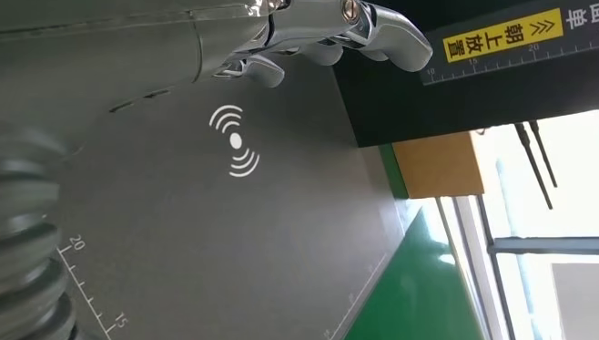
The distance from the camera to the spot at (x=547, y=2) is 11.5in.
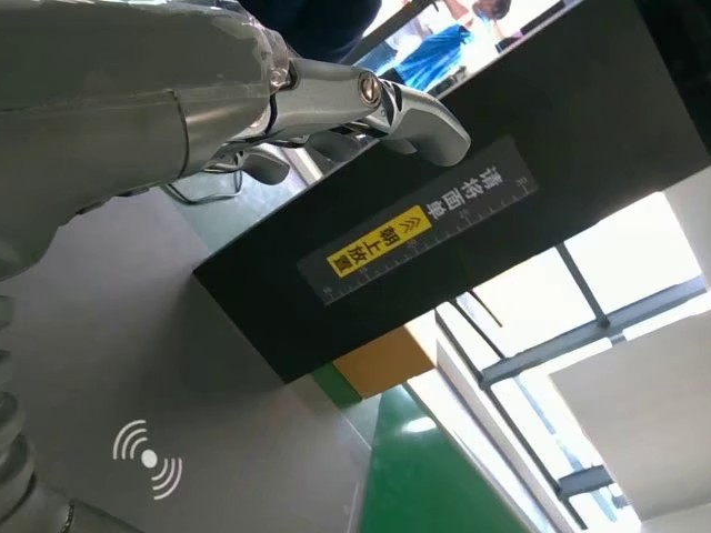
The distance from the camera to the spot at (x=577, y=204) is 14.7in.
